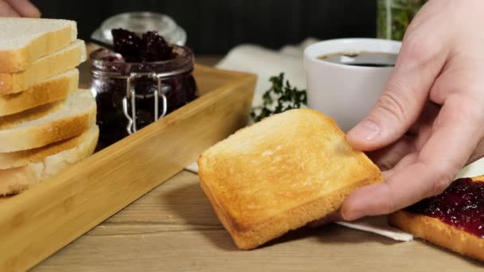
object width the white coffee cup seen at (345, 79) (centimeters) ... 6.9
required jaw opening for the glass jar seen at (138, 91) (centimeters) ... 7.6
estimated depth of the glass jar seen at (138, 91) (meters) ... 0.753
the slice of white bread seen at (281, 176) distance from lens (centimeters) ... 64.6
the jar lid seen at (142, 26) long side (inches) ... 3.4
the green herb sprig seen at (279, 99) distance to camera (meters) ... 0.815
